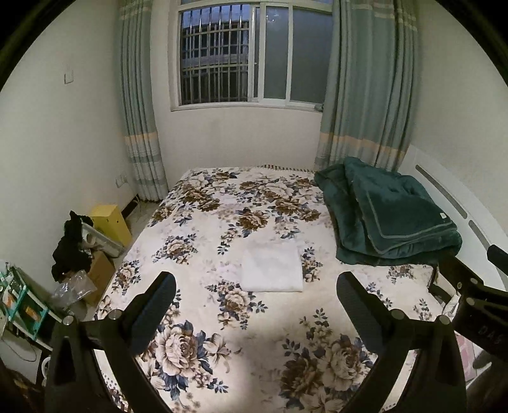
> Depth reading at the floral bedspread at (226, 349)? Roughly is fine.
0.51 m
> More than 0.17 m wide: is that true of the white garment at (270, 266)? Return a boolean.
true
> The floral bedspread at (226, 349) is how far from the white garment at (270, 266)? Roughly is fine.
0.39 m
